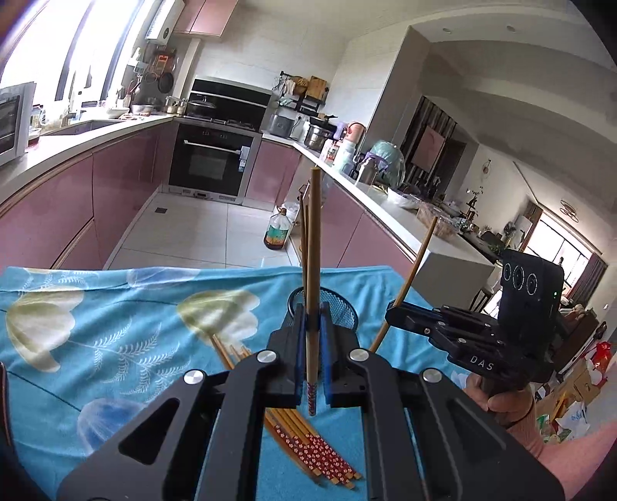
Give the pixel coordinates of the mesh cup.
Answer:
(343, 312)

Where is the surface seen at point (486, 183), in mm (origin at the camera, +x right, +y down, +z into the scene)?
(3666, -1373, 3817)

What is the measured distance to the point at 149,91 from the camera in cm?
164.6

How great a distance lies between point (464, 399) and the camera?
5.2 cm

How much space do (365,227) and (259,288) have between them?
72.8cm

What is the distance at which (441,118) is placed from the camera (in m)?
3.098

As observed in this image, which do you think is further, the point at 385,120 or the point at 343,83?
the point at 343,83

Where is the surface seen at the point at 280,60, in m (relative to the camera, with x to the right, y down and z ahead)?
(-0.338, -2.152, 2.054)

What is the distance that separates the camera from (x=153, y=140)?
1407mm

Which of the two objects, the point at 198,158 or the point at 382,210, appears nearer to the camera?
the point at 382,210

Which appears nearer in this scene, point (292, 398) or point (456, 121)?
point (292, 398)

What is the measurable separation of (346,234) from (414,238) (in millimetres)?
466

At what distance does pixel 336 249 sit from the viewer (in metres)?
1.256

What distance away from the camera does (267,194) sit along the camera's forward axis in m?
2.418

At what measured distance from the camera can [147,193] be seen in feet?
5.442

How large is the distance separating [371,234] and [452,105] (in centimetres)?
342.3

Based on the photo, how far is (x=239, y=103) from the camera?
2.116m

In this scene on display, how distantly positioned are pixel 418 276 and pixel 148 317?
73.3 centimetres
